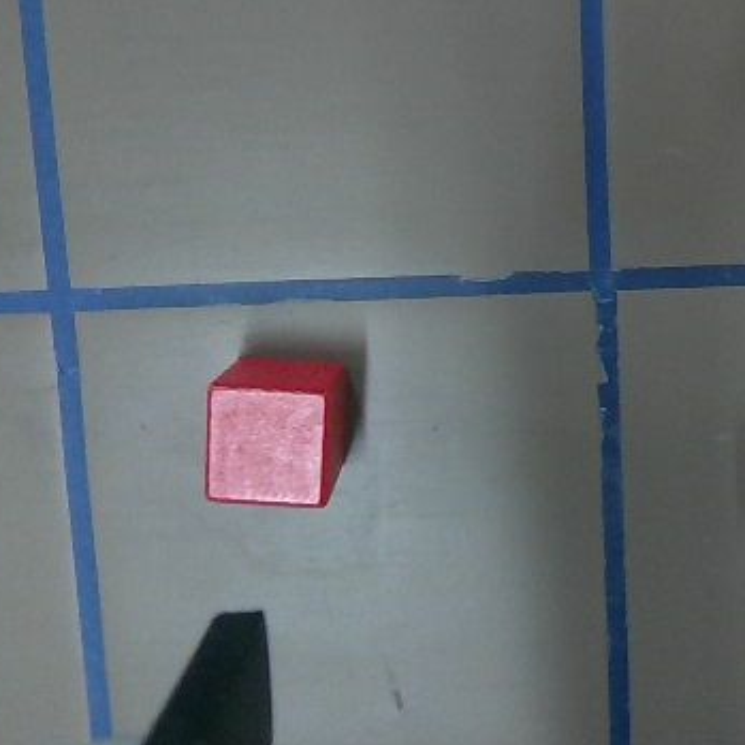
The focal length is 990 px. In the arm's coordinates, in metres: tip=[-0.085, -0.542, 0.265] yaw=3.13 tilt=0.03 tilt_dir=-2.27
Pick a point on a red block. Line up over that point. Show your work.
Red block: at (274, 413)
Where the gripper would land: (505, 347)
Offset right in the image: about -0.094 m
Offset up in the image: about -0.016 m
Image right, in the arm's axes = (cos(yaw), sin(yaw)) = (cos(3.13), sin(3.13)) = (-1.000, 0.012)
Image up, in the arm's axes = (-sin(yaw), cos(yaw)) = (-0.012, -1.000)
Move = offset right * image right + offset up * image up = -0.094 * (-1.000, 0.012) + (-0.016) * (-0.012, -1.000) = (0.094, 0.015) m
New position = tip + move = (-0.085, -0.542) + (0.094, 0.015) = (0.009, -0.527) m
Length of the move = sqrt(0.094^2 + 0.015^2) = 0.095 m
Already lined up (within 0.02 m)? 0.095 >= 0.02, so no
